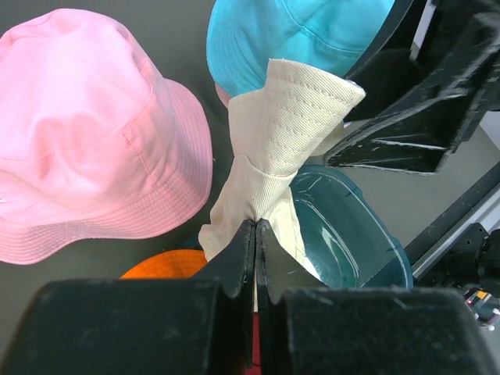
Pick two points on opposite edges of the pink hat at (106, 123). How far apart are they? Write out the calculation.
Actual size ≈ 21.3 cm
Opposite edges: (106, 16), (106, 237)
Apparent size = 237 − 16 = 221 px
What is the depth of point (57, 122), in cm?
21.0
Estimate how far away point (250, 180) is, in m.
0.145
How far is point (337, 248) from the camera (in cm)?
49.1
